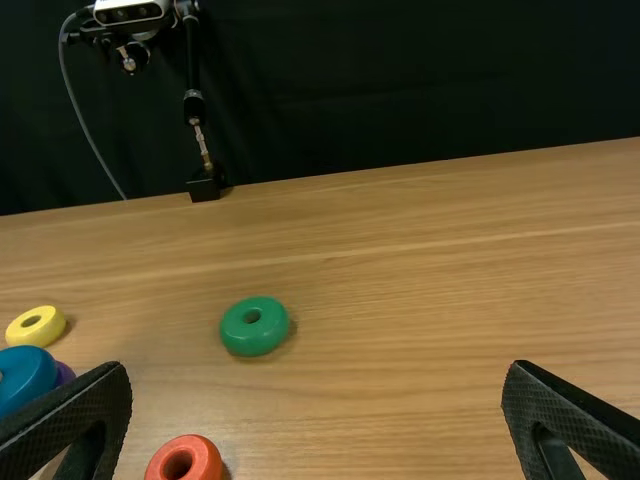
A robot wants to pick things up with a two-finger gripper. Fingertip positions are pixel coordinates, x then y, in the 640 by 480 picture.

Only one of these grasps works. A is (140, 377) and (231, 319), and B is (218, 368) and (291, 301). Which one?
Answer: B

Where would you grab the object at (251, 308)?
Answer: [[211, 347], [300, 316]]

